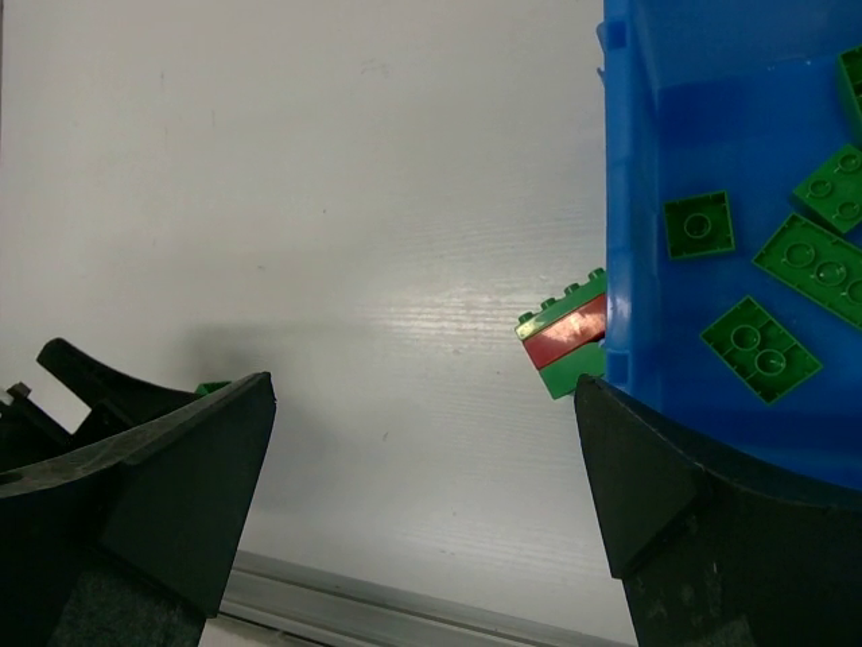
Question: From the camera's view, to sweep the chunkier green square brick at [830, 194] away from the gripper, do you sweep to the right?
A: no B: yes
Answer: B

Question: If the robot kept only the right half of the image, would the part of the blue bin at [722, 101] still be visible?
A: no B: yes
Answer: B

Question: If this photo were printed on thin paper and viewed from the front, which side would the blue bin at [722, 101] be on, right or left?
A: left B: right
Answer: B

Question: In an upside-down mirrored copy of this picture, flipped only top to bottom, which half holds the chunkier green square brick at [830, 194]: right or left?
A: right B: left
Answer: A

